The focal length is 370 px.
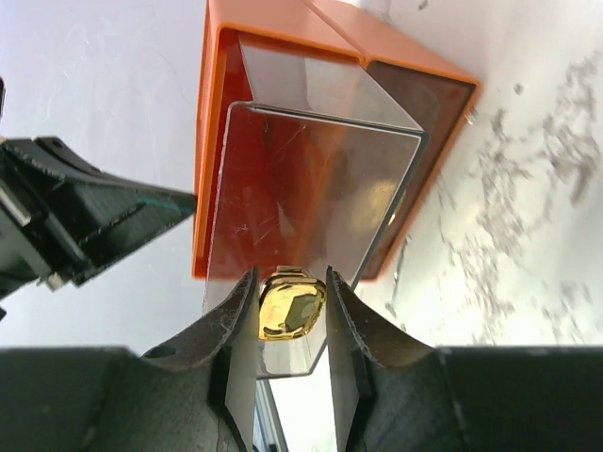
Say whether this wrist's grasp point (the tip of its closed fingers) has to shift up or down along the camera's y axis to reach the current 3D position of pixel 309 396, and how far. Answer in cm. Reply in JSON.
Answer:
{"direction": "down", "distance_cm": 18.4}

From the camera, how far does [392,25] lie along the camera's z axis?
307mm

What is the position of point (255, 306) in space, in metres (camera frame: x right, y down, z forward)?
(-0.012, 0.023, 0.104)

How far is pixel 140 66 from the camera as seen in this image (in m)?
0.537

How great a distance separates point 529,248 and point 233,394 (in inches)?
6.37

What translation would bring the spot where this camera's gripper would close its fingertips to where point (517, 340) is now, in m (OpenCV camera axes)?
(0.107, 0.034, 0.028)

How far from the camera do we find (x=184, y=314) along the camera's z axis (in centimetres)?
69.6

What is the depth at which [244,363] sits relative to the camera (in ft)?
0.273

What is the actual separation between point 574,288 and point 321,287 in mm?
108

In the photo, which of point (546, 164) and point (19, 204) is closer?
point (546, 164)

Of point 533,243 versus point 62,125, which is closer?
point 533,243

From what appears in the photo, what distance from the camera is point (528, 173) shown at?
17.7 centimetres

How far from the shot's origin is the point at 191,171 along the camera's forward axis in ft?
1.999

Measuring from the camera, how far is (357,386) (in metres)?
0.061

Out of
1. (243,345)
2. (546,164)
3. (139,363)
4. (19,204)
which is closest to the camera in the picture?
(139,363)

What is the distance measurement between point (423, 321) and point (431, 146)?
0.115 meters

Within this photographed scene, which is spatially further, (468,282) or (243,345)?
(468,282)

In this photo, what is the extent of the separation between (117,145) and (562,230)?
1.907ft

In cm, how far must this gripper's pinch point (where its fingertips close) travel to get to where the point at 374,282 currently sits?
17.6

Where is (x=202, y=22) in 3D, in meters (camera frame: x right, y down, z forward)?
(-0.144, -0.302, 0.538)

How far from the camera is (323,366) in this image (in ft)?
1.328

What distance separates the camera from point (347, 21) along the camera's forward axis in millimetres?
243

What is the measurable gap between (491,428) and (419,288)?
0.234 m

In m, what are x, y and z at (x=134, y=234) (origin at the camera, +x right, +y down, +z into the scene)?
(-0.113, 0.005, 0.251)

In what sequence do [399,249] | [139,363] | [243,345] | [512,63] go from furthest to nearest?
[399,249]
[512,63]
[243,345]
[139,363]

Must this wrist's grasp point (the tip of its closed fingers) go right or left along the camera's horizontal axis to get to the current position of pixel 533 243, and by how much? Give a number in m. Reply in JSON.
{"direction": "right", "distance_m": 0.112}

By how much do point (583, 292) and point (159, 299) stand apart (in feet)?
2.134
